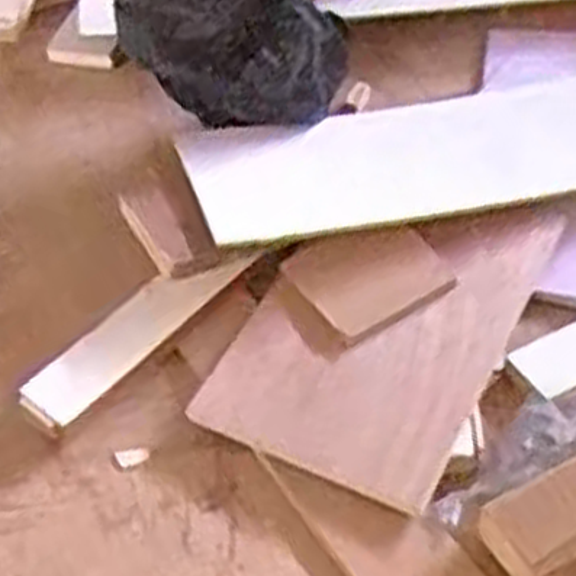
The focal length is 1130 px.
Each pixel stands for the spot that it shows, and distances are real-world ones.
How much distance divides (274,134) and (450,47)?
20.6 cm

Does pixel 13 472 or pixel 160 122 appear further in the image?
pixel 160 122

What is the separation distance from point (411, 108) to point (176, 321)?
0.917 feet

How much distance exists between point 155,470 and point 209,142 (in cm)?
28.8

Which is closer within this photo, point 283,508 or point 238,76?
point 283,508

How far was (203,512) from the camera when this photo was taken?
2.469ft

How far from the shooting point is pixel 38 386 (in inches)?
31.40

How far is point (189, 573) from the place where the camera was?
0.729 m

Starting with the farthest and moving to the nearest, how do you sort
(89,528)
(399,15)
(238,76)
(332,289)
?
(399,15), (238,76), (332,289), (89,528)

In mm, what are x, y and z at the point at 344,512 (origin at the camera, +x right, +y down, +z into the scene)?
(36, 144, 742)

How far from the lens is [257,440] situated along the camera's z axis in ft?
2.531

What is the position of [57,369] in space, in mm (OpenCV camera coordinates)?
(-165, 58, 808)

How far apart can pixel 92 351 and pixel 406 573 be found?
0.270 metres

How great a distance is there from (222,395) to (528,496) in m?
0.213

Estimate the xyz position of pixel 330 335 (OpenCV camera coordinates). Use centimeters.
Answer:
(3.0, 3.4, 81.2)

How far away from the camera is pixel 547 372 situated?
79.7cm

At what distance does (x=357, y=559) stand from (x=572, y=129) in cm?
43.5

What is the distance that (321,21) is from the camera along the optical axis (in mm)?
927

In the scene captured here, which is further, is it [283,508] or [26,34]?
[26,34]

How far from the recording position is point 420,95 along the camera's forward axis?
0.992 metres

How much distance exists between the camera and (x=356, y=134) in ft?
3.006

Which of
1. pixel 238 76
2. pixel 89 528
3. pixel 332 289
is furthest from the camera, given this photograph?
pixel 238 76

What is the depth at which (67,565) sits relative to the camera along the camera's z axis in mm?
732
